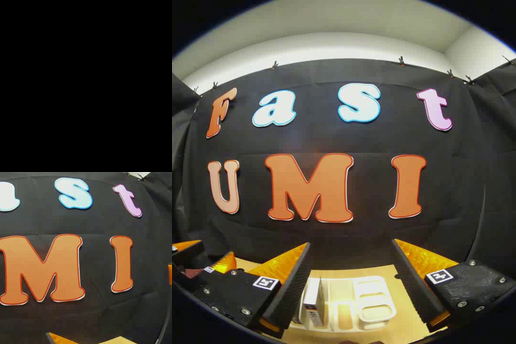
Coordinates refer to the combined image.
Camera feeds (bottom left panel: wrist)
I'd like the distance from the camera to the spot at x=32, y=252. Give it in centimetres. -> 53.1cm
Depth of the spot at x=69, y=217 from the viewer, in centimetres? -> 66.1cm
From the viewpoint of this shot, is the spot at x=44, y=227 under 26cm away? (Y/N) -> N
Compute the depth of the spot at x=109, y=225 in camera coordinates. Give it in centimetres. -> 70.5cm
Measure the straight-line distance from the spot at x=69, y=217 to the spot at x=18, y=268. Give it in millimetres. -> 368mm
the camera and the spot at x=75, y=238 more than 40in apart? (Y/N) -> N
